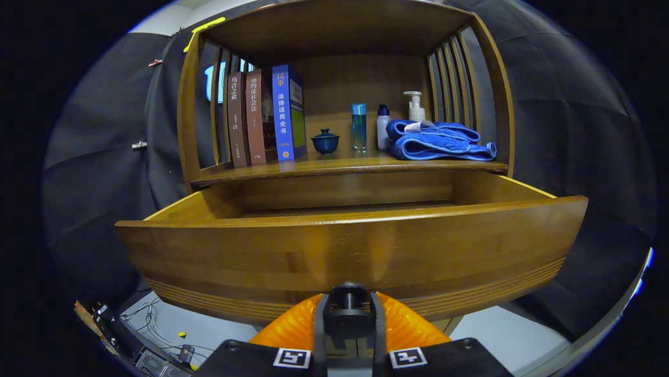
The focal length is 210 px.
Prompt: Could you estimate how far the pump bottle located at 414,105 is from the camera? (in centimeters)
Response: 48.3cm

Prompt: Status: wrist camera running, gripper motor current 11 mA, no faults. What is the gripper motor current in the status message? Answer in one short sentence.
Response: The gripper motor current is 11 mA.

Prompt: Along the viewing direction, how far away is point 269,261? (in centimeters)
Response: 13.3cm

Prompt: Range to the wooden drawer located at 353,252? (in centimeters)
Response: 12.9cm

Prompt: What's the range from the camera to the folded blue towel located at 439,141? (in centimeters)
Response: 29.9cm

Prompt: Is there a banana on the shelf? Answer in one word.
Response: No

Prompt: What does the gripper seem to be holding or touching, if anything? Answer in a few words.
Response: Apparently the front of the wooden drawer.

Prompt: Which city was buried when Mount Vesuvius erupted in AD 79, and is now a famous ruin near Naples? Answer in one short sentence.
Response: The city was Pompeii.

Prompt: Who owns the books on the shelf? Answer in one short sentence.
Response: I can't tell from the photo who owns the books.

